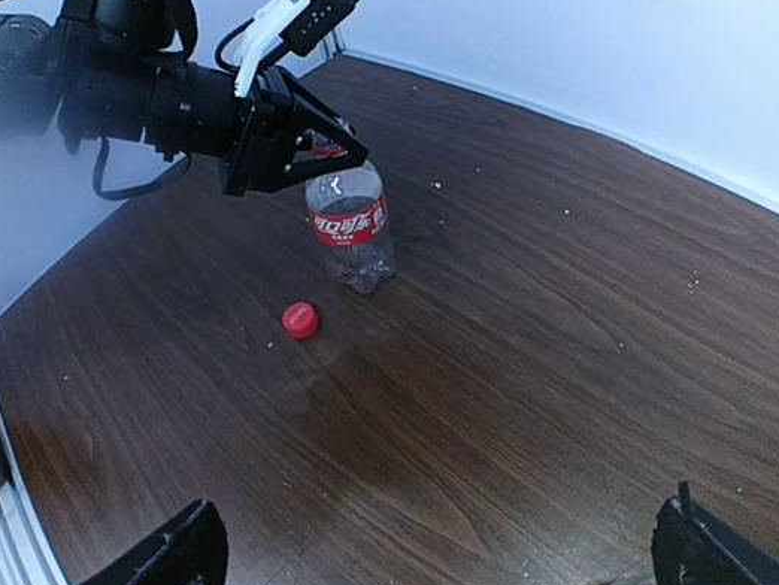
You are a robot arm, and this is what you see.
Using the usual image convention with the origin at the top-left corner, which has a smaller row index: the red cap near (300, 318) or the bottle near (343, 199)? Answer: the bottle
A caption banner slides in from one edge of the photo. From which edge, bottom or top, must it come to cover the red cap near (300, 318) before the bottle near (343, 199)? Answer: bottom
